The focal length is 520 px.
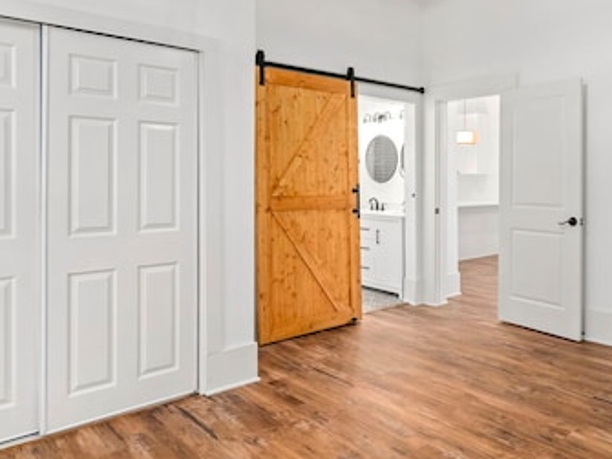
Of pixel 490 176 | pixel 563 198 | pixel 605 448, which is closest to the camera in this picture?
pixel 605 448

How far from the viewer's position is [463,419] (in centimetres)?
294

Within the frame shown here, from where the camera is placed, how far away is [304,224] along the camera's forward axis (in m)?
4.73

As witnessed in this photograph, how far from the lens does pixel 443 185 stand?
5.43 meters

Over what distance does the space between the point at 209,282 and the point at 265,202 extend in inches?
43.6

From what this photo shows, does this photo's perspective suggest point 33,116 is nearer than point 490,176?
Yes

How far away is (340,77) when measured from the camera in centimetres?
487

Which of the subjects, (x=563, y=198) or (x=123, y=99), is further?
(x=563, y=198)

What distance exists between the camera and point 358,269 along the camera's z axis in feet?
16.7

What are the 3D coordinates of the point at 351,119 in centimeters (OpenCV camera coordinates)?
(46, -107, 496)

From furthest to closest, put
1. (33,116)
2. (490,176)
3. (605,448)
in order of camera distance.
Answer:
(490,176)
(33,116)
(605,448)

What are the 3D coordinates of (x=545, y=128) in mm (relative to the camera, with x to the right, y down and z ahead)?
(2149, -895, 4282)

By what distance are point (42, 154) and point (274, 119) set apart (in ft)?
6.28

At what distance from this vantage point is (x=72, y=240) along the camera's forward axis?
3.17 meters

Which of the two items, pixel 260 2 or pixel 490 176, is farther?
pixel 490 176

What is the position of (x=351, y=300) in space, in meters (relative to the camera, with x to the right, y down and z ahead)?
(0.47, 0.67, 5.05)

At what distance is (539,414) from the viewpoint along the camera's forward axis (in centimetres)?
292

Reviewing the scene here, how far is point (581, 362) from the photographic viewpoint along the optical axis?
3671 millimetres

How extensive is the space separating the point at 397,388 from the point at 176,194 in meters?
1.89

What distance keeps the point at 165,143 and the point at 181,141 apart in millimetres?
101

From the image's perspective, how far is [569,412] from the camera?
2913mm

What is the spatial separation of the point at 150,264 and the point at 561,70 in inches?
144

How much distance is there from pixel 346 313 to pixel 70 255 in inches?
101
